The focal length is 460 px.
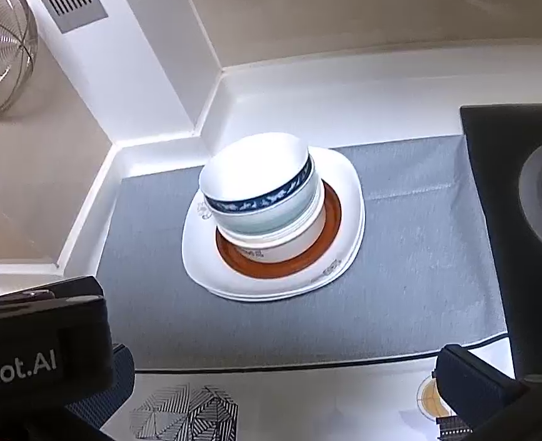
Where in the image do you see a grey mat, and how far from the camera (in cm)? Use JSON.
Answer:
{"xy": [415, 269], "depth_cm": 47.6}

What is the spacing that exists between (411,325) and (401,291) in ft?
0.13

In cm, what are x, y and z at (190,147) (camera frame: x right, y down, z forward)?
(-11.7, -10.6, 67.1)

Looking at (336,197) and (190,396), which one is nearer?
(190,396)

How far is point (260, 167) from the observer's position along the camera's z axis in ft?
1.56

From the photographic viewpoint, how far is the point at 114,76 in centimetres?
58.9

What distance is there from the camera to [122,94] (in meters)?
0.61

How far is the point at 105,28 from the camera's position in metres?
0.53

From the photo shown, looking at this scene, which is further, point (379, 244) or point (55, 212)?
point (55, 212)

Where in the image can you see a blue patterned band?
[262, 201]

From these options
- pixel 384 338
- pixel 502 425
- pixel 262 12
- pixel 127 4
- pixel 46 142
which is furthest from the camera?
pixel 262 12

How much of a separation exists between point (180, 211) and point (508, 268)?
41.7 centimetres

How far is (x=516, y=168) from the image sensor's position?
1.701ft

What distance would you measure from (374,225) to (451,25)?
0.33 m

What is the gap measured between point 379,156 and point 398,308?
21.4 centimetres

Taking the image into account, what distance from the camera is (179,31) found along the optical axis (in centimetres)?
61.0

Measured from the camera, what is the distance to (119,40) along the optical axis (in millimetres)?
541

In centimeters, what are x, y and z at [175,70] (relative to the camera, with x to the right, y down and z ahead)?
(-12.9, -20.2, 60.3)

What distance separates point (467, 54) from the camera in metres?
0.61
